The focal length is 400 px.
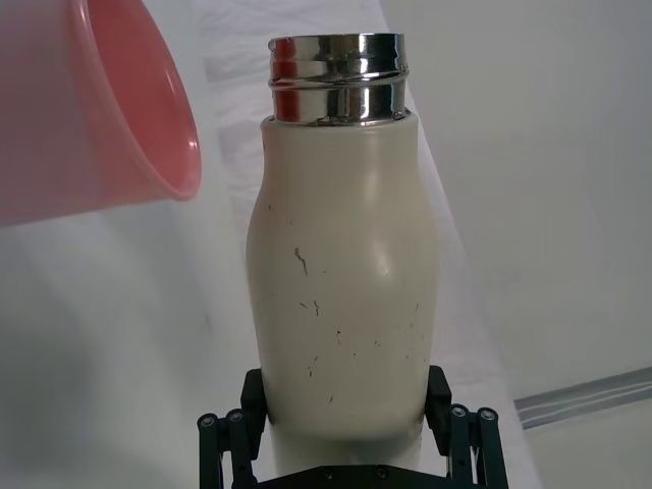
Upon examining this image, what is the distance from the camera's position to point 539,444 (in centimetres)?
71.7

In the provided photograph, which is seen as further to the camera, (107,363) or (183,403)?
(183,403)

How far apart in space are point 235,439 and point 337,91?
0.401ft

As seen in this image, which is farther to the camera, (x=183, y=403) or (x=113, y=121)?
(x=183, y=403)

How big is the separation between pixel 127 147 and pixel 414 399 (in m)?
0.12

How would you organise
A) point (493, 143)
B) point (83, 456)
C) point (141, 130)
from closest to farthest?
1. point (141, 130)
2. point (83, 456)
3. point (493, 143)

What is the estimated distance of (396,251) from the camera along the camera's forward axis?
0.12 metres

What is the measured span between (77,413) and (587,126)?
85.4cm

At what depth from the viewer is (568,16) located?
0.71m

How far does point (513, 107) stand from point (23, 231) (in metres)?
0.77

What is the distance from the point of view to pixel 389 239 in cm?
12.1

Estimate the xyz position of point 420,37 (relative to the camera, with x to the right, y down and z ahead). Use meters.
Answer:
(0.163, -0.383, 0.713)

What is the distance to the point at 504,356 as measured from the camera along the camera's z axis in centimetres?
74.0

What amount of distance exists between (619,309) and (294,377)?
0.81 metres

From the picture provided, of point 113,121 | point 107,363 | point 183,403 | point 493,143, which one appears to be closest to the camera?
point 113,121

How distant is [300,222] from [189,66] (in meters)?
0.48

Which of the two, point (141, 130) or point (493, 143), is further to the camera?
point (493, 143)

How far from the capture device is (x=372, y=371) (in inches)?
5.41

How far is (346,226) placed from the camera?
117mm

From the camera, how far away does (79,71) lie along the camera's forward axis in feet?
0.28

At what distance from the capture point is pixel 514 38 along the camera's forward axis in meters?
0.71

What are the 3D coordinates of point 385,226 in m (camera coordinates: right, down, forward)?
(0.017, -0.007, 0.120)

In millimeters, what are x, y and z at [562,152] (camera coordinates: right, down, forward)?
(426, -180, 726)
